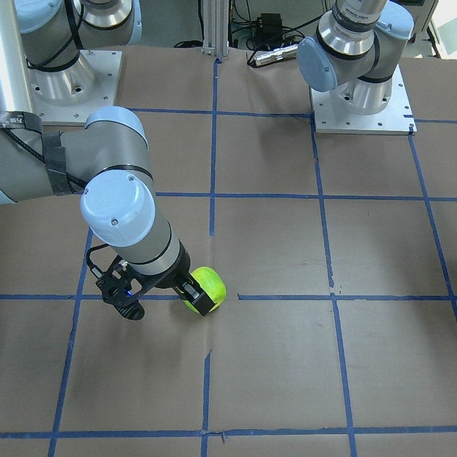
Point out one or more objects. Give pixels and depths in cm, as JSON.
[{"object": "aluminium frame post", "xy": [214, 18], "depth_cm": 109.9}]
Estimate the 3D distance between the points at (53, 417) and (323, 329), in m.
0.491
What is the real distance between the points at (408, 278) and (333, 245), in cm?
16.3
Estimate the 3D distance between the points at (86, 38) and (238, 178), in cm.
44.1
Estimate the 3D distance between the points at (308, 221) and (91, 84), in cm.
62.8
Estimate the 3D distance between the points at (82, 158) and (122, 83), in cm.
67.1
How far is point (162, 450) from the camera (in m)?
0.717
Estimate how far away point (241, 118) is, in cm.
109.0
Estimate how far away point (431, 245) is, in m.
0.936
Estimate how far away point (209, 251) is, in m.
0.903
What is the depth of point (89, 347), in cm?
79.6
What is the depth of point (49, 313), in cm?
82.6
